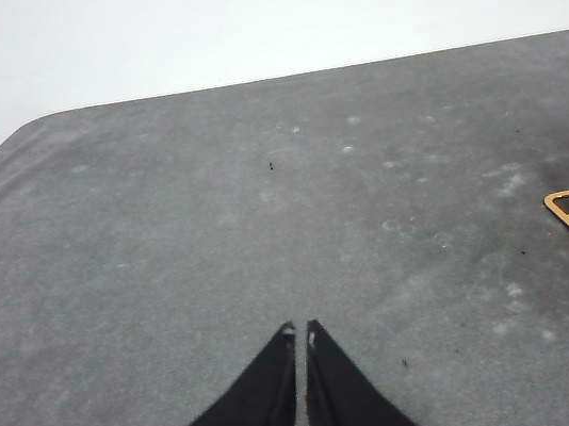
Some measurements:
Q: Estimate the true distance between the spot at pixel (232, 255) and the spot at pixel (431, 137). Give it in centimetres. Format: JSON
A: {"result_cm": 23.4}
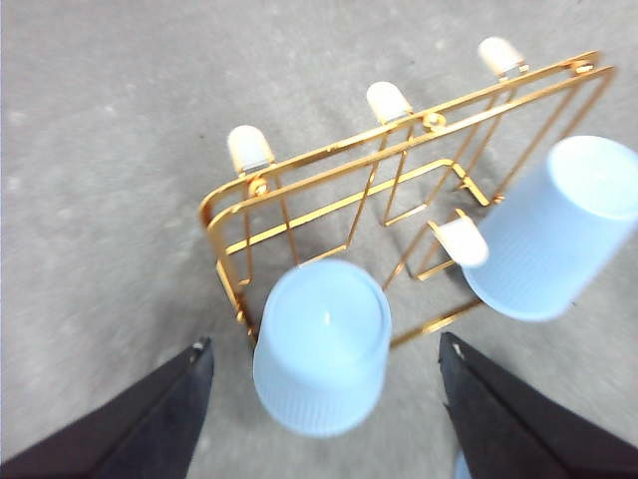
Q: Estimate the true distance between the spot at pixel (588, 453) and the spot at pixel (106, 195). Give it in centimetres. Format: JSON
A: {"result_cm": 39.1}
